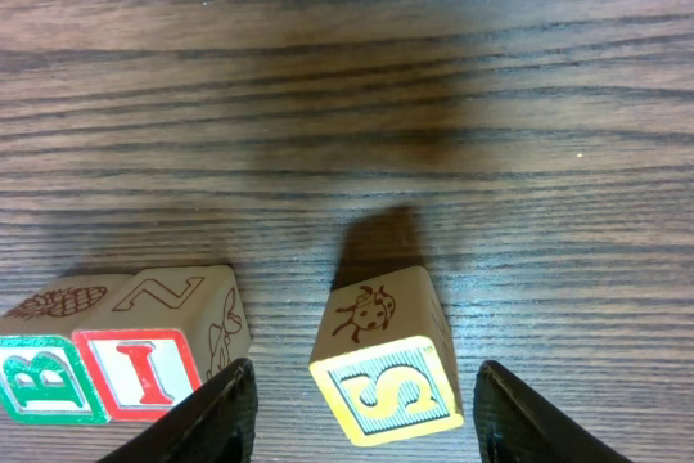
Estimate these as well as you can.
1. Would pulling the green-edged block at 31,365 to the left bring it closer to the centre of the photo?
no
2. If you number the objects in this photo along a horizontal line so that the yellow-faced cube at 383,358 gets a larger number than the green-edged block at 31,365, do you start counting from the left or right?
left
